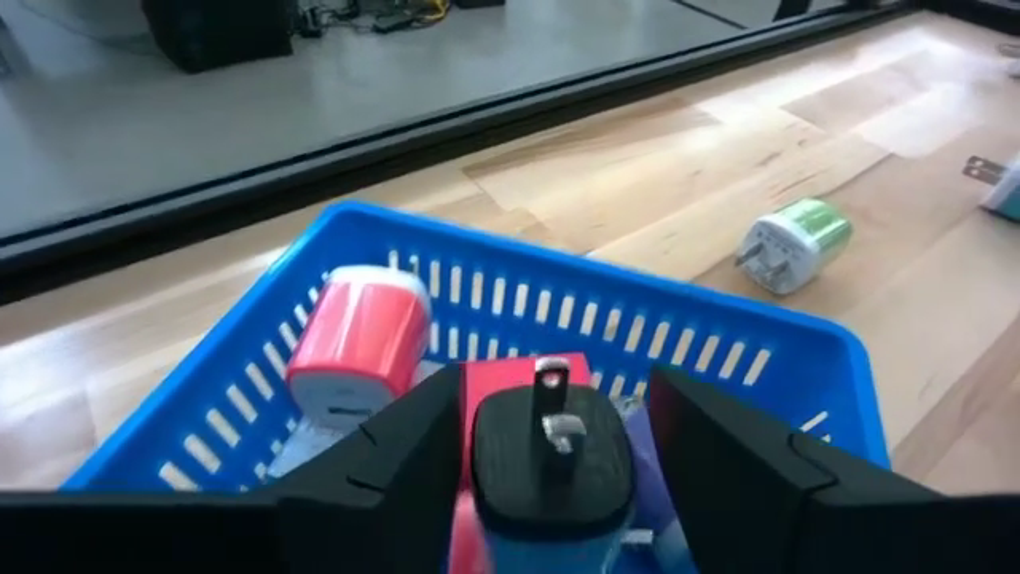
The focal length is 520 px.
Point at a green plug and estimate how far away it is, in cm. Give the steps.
Location: (792, 241)
Edges: (753, 280), (829, 205)
Size in the image = √((829 - 753)² + (280 - 205)²) = 107 px
Real size ≈ 4.4 cm
Distance from the camera = focal length × real size / size in the image = 520 × 4.4 / 107 = 21.4 cm
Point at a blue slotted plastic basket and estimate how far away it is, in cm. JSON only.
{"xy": [749, 326], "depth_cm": 13.9}
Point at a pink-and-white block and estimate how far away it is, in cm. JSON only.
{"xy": [354, 345], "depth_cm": 12.4}
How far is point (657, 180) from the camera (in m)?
0.279
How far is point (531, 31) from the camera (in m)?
2.663
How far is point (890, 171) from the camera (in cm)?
30.0
